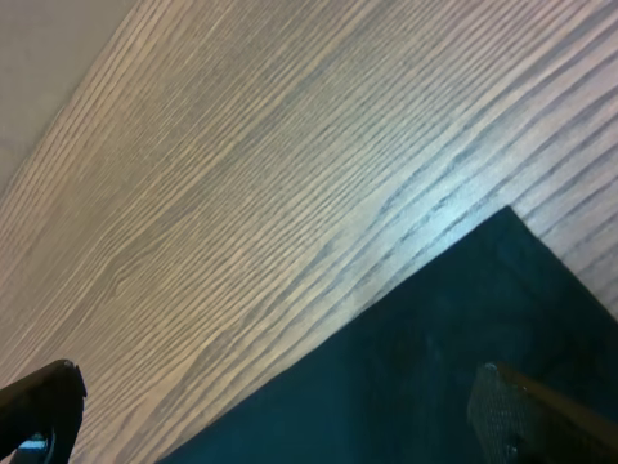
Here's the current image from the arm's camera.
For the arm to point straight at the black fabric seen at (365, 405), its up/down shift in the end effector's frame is 0.103 m down.
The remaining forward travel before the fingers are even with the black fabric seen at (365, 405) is 0.090 m.
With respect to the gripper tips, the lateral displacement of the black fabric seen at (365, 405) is 0.046 m to the right.
